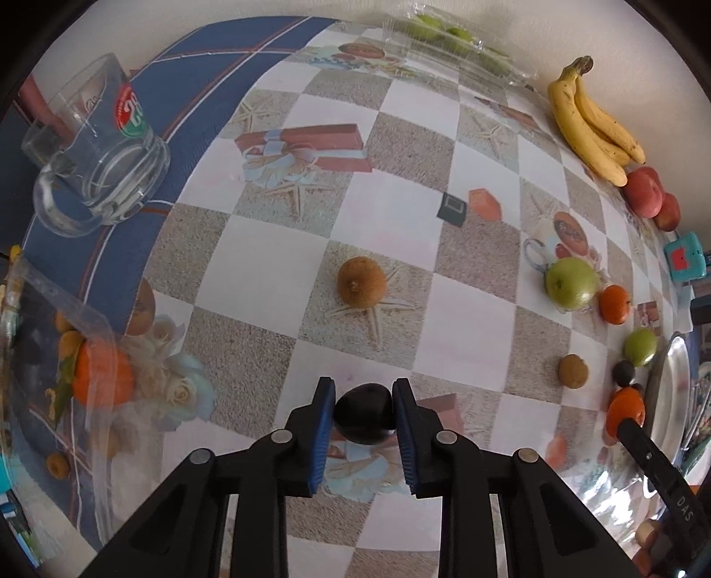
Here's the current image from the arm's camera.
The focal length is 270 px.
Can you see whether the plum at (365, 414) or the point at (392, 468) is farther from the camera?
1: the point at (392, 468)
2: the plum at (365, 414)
1
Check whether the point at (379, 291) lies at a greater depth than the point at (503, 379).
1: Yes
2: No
2
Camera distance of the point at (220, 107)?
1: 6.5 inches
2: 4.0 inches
1
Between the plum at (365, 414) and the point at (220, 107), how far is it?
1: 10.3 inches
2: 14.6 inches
1
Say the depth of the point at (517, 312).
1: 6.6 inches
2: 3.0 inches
1
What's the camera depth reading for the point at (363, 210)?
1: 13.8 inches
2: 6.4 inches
2
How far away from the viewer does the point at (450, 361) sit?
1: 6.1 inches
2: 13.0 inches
1
